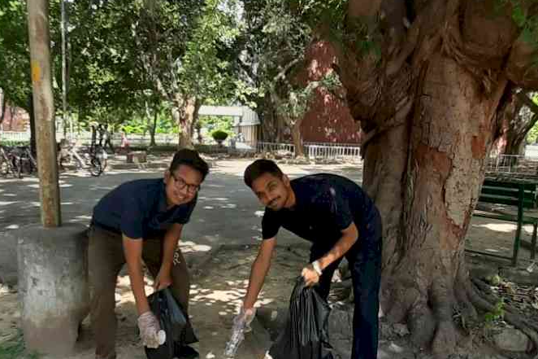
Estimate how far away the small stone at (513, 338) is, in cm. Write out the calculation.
Edge pixels: (492, 340), (529, 340)
True size ≈ 28.9 cm
Apparent size = 529 - 492 = 37 px
Focal length ≈ 550 px
Depth = focal length · true size / apparent size = 550 · 28.9 / 37 = 429.6 cm
